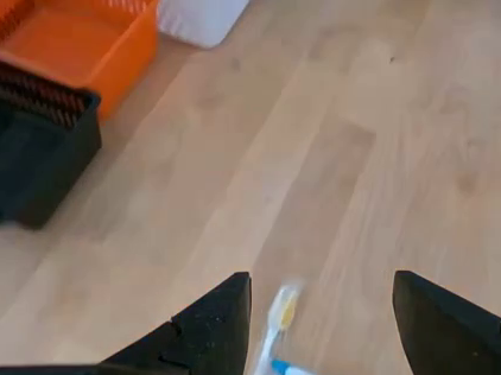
Input: What's the planar correction from the current tool axis to the black bin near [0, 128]? Use millimeters. Answer in a sentence.
Output: Along its own axes, the gripper should go toward the black bin by 247mm left and 17mm up.
Input: how far is the black bin in front of gripper along the direction its pointing
Use millimeters. Answer in a sentence.
Output: Projected onto the approach axis, the distance from the fingertips to the black bin comes to 225mm.
